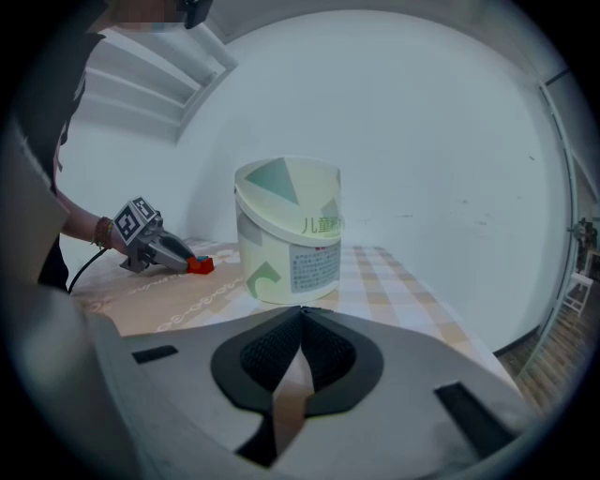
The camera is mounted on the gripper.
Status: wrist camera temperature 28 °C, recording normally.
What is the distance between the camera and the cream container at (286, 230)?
0.159 m
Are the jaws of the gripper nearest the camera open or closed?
The jaws are closed, with their tips together.
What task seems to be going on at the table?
Moving a red block with a hand-held gripper
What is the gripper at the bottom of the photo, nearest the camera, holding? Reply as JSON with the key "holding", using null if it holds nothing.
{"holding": null}
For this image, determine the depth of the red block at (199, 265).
0.271 m
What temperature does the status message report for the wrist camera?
The wrist camera temperature is reported as 28 °C.
